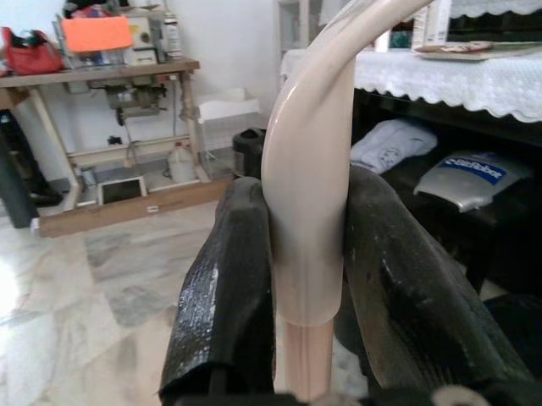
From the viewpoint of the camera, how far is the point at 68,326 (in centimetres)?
109.0

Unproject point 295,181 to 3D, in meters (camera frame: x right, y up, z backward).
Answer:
(0.005, 0.004, -0.077)

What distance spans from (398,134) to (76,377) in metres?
1.129

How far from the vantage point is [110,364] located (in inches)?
37.73

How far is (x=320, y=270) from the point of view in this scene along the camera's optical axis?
91mm

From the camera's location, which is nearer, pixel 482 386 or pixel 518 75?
pixel 482 386

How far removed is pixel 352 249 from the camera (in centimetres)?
7.9

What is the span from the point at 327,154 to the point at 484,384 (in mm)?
57

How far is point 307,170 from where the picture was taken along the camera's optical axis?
0.075 metres

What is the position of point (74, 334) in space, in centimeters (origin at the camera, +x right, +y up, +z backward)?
(-60.8, -42.5, -106.0)

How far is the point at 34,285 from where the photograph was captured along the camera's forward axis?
4.210 feet

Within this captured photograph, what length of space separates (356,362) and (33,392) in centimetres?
85.5

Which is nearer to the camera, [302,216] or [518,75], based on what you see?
[302,216]

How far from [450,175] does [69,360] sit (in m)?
1.153

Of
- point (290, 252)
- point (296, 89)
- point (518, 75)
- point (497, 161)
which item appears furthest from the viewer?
point (497, 161)

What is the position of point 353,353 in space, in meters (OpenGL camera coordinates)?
(0.225, -0.426, -0.929)

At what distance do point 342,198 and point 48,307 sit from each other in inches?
54.87

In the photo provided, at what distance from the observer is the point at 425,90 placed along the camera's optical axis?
34.79 inches

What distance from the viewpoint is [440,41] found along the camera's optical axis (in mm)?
921

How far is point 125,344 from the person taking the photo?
101.2 cm

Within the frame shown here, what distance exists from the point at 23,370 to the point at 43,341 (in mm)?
96

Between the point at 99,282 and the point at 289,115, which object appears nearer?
the point at 289,115

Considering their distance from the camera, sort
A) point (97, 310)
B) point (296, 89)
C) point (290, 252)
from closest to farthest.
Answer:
point (296, 89) < point (290, 252) < point (97, 310)
